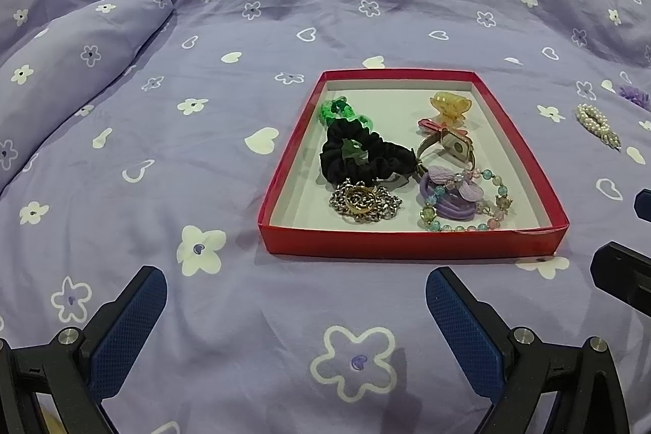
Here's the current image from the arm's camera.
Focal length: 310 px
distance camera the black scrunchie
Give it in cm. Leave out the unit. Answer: 25.6
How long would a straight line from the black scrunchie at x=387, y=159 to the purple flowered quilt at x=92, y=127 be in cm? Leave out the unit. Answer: 42.3
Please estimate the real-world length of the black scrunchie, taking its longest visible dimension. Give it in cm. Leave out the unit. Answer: 7.7
